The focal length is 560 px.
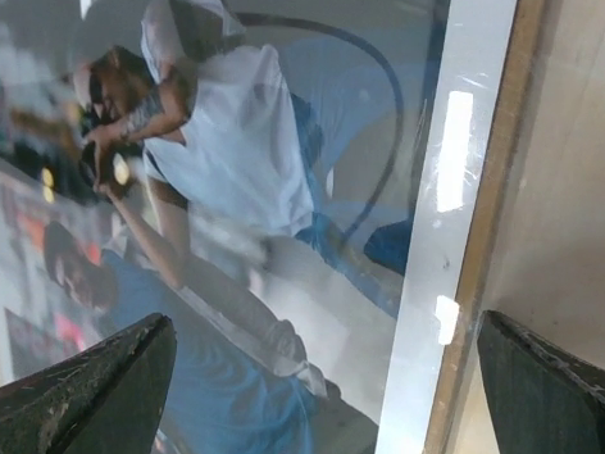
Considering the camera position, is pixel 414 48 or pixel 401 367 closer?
pixel 414 48

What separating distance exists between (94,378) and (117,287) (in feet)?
0.542

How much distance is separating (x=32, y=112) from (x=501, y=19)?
0.744 ft

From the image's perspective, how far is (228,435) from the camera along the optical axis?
22.8 cm

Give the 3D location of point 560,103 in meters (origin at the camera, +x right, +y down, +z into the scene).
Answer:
(0.058, -0.028, 0.122)

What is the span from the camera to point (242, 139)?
18.6 centimetres

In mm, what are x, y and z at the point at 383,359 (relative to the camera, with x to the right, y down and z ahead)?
(25, 41, 168)

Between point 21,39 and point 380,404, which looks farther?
point 21,39

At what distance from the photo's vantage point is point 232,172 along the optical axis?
19.2 centimetres

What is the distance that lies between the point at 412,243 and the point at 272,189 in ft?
0.171

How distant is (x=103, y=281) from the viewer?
267mm

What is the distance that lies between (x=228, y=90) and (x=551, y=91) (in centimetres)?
10.3

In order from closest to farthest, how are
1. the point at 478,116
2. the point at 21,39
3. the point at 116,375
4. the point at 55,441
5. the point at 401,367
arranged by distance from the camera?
the point at 55,441 < the point at 116,375 < the point at 478,116 < the point at 401,367 < the point at 21,39

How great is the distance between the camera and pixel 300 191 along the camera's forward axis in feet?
0.574

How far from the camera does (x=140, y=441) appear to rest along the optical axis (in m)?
0.123

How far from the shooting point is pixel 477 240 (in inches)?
5.57

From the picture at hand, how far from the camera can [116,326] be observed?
0.881 ft

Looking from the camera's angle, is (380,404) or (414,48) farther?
(380,404)

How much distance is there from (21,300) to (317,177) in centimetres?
24.1

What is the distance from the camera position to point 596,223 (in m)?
0.122

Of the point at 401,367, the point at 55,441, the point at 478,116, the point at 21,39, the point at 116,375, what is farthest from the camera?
the point at 21,39

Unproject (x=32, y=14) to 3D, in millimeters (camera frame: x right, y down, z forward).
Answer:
(-118, -93, 254)

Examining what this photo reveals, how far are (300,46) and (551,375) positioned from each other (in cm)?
11.3
